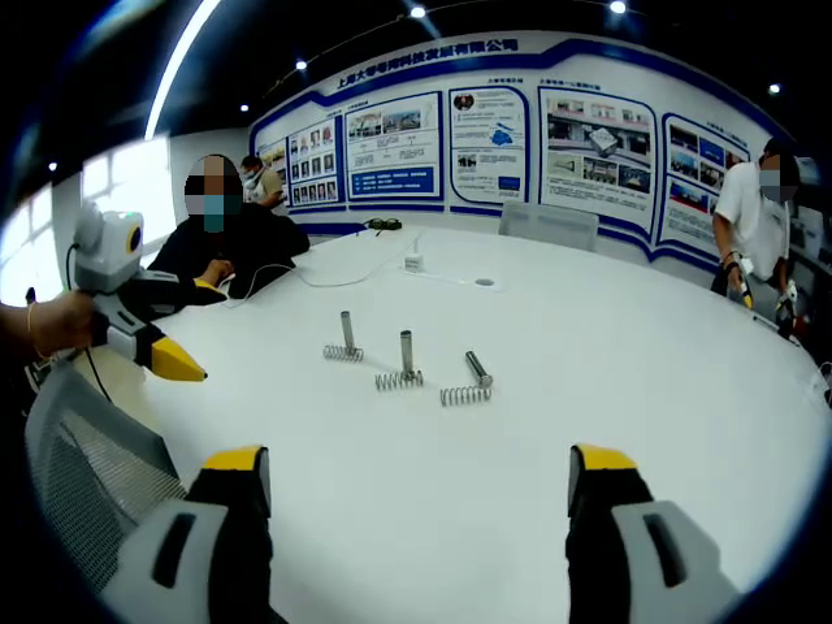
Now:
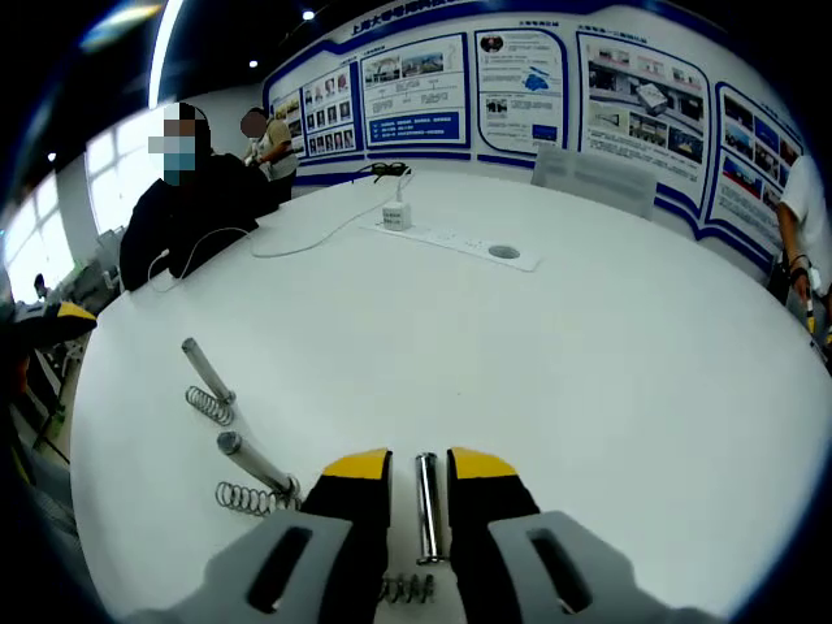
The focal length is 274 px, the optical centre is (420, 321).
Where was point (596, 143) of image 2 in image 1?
[554, 189]
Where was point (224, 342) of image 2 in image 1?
[329, 329]
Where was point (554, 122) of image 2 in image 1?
[517, 173]
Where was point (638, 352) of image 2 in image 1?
[564, 322]
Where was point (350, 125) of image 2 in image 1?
[333, 177]
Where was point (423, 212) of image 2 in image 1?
[431, 260]
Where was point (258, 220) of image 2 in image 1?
[293, 260]
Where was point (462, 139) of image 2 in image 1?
[436, 192]
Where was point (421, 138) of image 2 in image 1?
[400, 191]
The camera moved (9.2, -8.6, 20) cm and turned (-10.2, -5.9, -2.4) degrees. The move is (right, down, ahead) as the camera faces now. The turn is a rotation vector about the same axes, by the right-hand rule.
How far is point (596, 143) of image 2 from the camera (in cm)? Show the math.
Match in image 1: (554, 189)
Lens distortion: too large to triangulate
Depth by eye ≈ 123.9 cm
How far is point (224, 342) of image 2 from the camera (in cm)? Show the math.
Match in image 1: (329, 329)
Lens distortion: too large to triangulate
Depth by eye ≈ 21.4 cm
